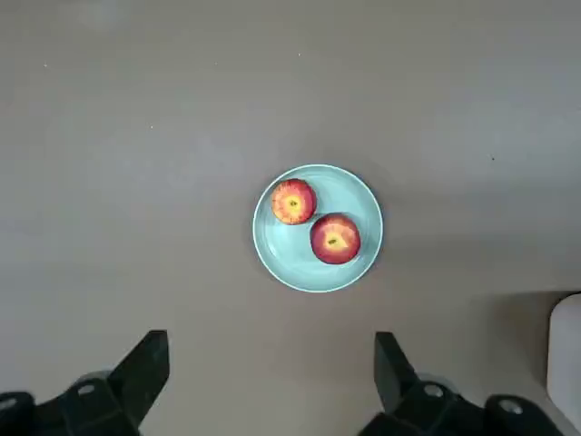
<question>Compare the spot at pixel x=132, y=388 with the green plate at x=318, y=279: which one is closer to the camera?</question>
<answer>spot at pixel x=132, y=388</answer>
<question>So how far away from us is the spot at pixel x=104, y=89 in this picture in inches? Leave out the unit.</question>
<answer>22.3</answer>
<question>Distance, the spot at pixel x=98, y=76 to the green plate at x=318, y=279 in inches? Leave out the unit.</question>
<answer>19.0</answer>
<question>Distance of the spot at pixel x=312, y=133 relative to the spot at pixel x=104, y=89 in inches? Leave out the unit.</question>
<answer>13.6</answer>
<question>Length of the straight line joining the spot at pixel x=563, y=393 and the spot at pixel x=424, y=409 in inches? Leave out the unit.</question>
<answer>23.5</answer>
